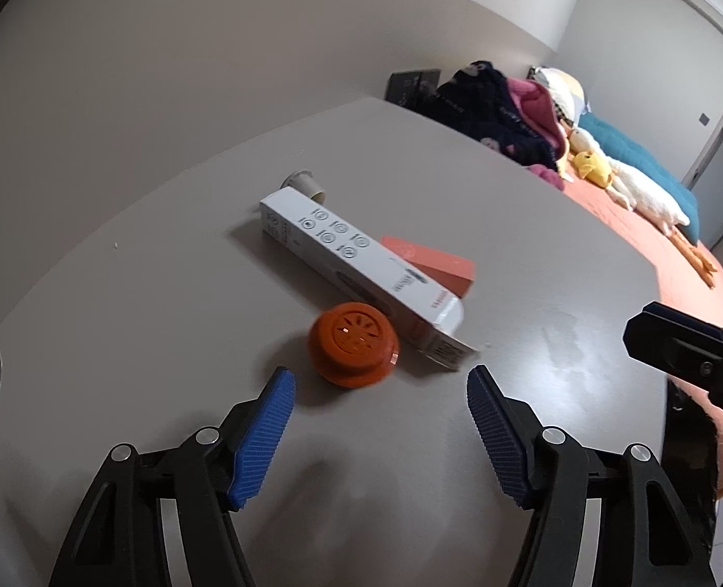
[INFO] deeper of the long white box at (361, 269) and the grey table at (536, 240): The grey table.
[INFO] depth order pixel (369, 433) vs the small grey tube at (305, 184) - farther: The small grey tube at (305, 184).
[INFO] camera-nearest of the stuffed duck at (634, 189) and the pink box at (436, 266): The pink box.
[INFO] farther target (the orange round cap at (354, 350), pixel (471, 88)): Pixel (471, 88).
